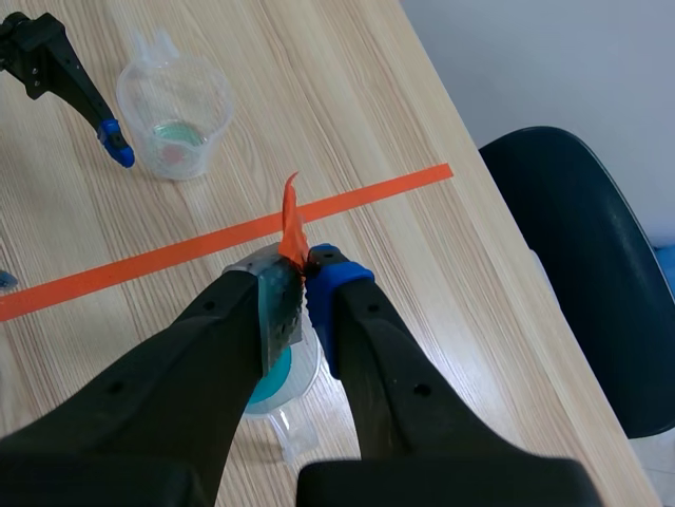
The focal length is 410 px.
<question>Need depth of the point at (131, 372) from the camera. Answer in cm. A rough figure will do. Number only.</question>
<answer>7</answer>
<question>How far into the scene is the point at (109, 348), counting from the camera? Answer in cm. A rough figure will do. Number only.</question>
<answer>35</answer>
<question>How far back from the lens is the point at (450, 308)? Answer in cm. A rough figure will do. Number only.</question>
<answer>49</answer>
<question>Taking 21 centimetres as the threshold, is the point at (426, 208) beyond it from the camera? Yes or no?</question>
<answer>yes</answer>
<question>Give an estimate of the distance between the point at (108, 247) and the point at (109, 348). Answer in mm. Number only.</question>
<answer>90</answer>
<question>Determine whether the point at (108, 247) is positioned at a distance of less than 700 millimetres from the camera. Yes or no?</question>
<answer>yes</answer>
